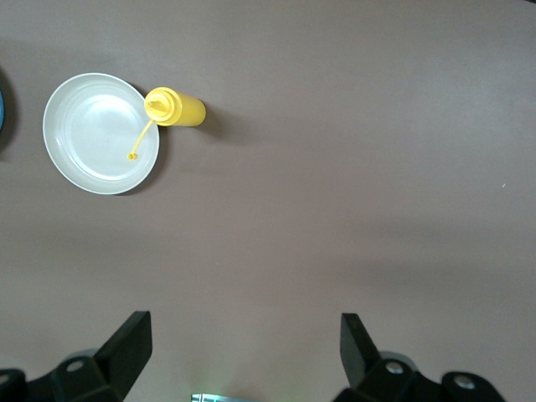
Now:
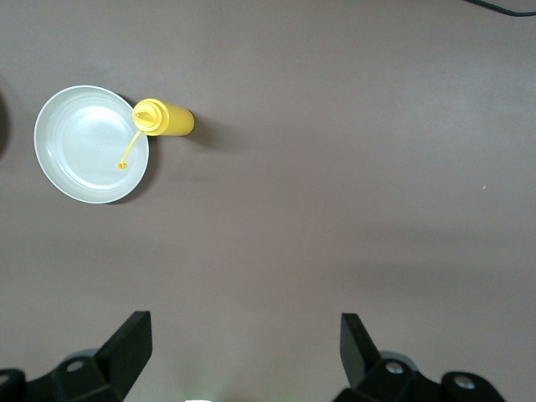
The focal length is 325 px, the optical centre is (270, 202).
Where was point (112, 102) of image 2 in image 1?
[123, 91]
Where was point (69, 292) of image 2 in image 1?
[77, 283]
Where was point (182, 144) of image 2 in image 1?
[194, 135]
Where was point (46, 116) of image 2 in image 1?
[55, 104]
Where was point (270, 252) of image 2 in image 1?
[280, 247]
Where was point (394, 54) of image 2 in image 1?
[415, 45]
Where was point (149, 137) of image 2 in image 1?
[160, 128]
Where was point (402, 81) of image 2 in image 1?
[422, 73]
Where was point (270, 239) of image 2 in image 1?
[282, 234]
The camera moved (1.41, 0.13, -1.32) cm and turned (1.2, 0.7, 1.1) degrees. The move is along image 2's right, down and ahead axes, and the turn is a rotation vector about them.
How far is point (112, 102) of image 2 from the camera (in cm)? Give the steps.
Same point in image 1: (123, 91)
Lens distortion: small
Corrected for the turn = (123, 91) rotated by (-1.2, -0.7, -1.1) degrees = (117, 101)
Disparity in x = 117 - 112 = 5 px, too small to triangulate
Depth by eye ~ 55.0 cm
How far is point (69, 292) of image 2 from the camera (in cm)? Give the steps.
Same point in image 1: (77, 283)
Lens distortion: small
Corrected for the turn = (77, 283) rotated by (-1.2, -0.7, -1.1) degrees = (72, 295)
Disparity in x = 72 - 69 = 3 px, too small to triangulate
Depth by eye ~ 64.3 cm
